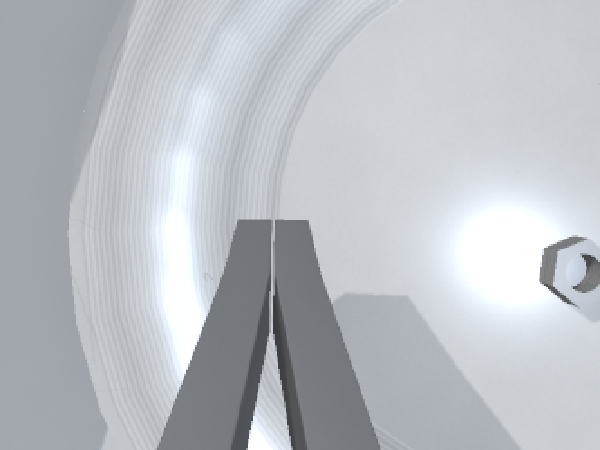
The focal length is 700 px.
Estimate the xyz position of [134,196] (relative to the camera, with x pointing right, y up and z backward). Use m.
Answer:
(-0.041, 0.007, -0.171)

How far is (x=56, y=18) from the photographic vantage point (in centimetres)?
18.2

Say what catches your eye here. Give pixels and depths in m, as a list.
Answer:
- nut (593, 271): 0.196 m
- plate (485, 112): 0.193 m

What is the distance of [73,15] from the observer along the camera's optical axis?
0.182 metres

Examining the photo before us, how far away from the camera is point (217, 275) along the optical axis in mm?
183

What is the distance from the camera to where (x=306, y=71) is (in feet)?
0.607

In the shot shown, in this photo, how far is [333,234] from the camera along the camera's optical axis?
0.627 feet

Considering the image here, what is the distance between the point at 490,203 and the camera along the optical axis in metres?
0.196

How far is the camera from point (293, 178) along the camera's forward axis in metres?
0.189

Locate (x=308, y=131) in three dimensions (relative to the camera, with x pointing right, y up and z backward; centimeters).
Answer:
(0.2, 2.5, -18.8)

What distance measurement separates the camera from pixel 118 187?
0.554 feet
